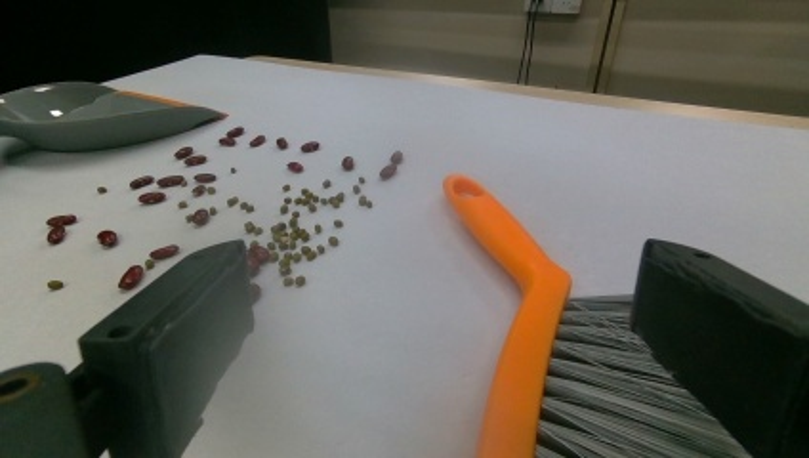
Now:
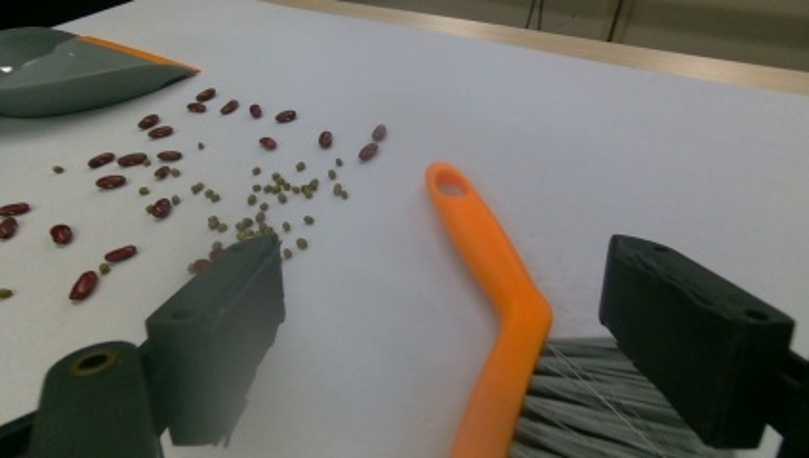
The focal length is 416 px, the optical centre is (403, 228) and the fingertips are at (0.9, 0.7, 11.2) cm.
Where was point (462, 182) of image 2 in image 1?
[478, 187]
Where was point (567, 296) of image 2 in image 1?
[581, 275]
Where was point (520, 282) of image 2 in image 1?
[539, 258]
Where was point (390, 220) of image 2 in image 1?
[413, 222]
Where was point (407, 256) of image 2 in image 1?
[431, 249]
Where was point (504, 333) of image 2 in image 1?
[527, 301]
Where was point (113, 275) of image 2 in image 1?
[158, 269]
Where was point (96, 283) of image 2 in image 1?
[142, 275]
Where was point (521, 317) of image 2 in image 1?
[542, 286]
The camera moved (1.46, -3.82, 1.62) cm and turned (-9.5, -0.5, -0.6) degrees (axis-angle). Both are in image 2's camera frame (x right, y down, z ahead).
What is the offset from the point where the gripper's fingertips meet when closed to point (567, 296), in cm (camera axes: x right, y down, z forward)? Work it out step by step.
Same point in image 1: (581, 275)
Lens distortion: small
With the camera's turn undone = (581, 275) rotated by (9.5, 0.5, 0.6) degrees = (584, 208)
Parallax in y = 208 - 296 = -88 px
Pixels from centre = 208 - 228 = -20 px
Depth = (focal length * move down - pixels from centre * move ahead) / parallax = (416 * (-3.82) - (-20) * 1.62) / (-88) = (-1589.12 - (-32.4)) / (-88) = -1556.72 / (-88) = 17.7 cm
Right of the camera = (x - centre x) * depth / focal length = (567 - 403) * 17.7 / 416 = 7.0 cm
Down from the camera = (y - centre y) * depth / focal length = (296 - 228) * 17.7 / 416 = 2.9 cm
Offset = (right, down, depth) - fingertips = (7.0, 2.9, 17.7) - (0.9, 0.7, 11.2) = (6.1, 2.2, 6.5) cm
Would closing now pinch that exact spot? no
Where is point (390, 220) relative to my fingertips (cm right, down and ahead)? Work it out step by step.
Same point in image 1: (413, 222)
Lens distortion: small
With the camera's turn undone = (413, 222) rotated by (9.5, 0.5, 0.6) degrees = (417, 152)
Parallax in y = 152 - 220 = -68 px
Pixels from centre = 152 - 228 = -76 px
Depth = (focal length * move down - pixels from centre * move ahead) / parallax = (416 * (-3.82) - (-76) * 1.62) / (-68) = (-1589.12 - (-123.12)) / (-68) = -1466 / (-68) = 21.6 cm
Right of the camera = (x - centre x) * depth / focal length = (390 - 403) * 21.6 / 416 = -0.7 cm
Down from the camera = (y - centre y) * depth / focal length = (220 - 228) * 21.6 / 416 = -0.4 cm
Offset = (right, down, depth) - fingertips = (-0.7, -0.4, 21.6) - (0.9, 0.7, 11.2) = (-1.6, -1.1, 10.4) cm
Would closing now pinch that exact spot? no
